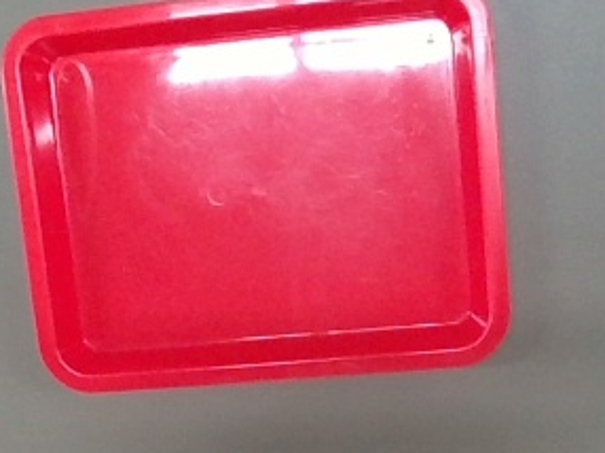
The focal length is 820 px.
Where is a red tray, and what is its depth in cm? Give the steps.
Pixel: (250, 206)
Opposite edges: (21, 216), (501, 162)
Apparent size = sqrt((501 - 21)^2 + (216 - 162)^2) = 483 px
Physical size ≈ 33.4 cm
Distance = focal length * physical size / apparent size = 820 * 33.4 / 483 = 56.7 cm
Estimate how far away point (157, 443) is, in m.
0.621
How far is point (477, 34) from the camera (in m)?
0.536
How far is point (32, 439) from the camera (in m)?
0.629
